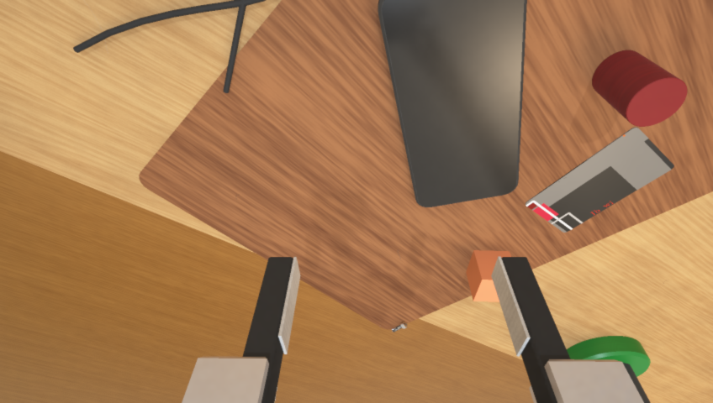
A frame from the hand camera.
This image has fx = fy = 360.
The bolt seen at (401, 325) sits 39.5 cm from the camera.
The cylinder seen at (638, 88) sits 17.9 cm from the camera.
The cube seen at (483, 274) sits 29.8 cm from the camera.
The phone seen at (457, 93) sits 21.3 cm from the camera.
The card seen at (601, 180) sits 26.2 cm from the camera.
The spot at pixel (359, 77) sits 21.6 cm from the camera.
